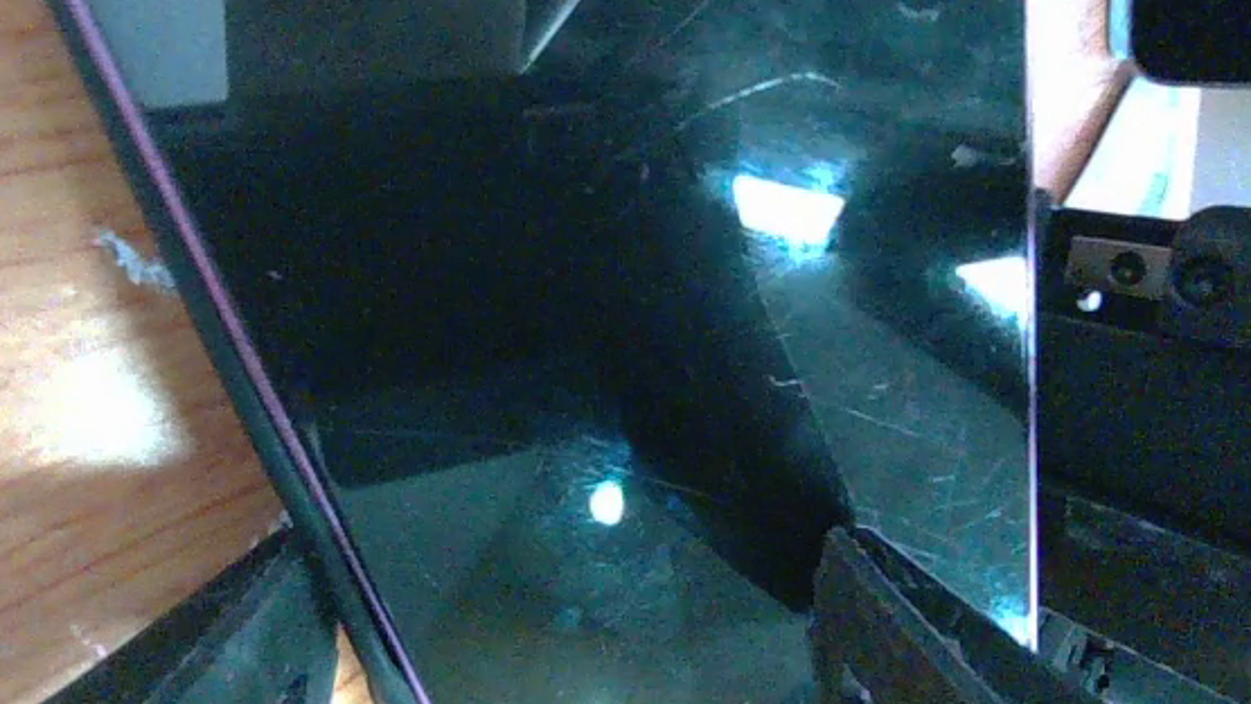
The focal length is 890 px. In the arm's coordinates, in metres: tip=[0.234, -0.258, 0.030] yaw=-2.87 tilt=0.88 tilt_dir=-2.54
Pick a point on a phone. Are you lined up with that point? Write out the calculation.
Phone: pixel (609, 359)
Spot straight below the gripper: (573, 583)
Error right in the picture ≈ 0.001 m
Error up in the picture ≈ 0.026 m
Picture right, in the arm's axes = (cos(yaw), sin(yaw)) = (cos(-2.87), sin(-2.87)) = (-0.963, -0.268)
Picture up, in the arm's axes = (-sin(yaw), cos(yaw)) = (0.268, -0.963)
Move = error right * picture right + error up * picture up = 0.001 * (-0.963, -0.268) + 0.026 * (0.268, -0.963) = (0.006, -0.025) m
Target = tip + move = (0.234, -0.258) + (0.006, -0.025) = (0.240, -0.283) m
Distance to move = sqrt(0.006^2 + (-0.025)^2) = 0.026 m
Lined up (within 0.02 m)? 0.026 >= 0.02, so no
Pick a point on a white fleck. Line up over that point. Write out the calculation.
White fleck: pixel (149, 274)
Spot straight below the gripper: (573, 583)
Error right in the picture ≈ -0.033 m
Error up in the picture ≈ 0.036 m
Picture right, in the arm's axes = (cos(yaw), sin(yaw)) = (cos(-2.87), sin(-2.87)) = (-0.963, -0.268)
Picture up, in the arm's axes = (-sin(yaw), cos(yaw)) = (0.268, -0.963)
Move = error right * picture right + error up * picture up = -0.033 * (-0.963, -0.268) + 0.036 * (0.268, -0.963) = (0.041, -0.026) m
Target = tip + move = (0.234, -0.258) + (0.041, -0.026) = (0.275, -0.284) m
Distance to move = sqrt(0.041^2 + (-0.026)^2) = 0.049 m
Already lined up (within 0.02 m)? 0.049 >= 0.02, so no
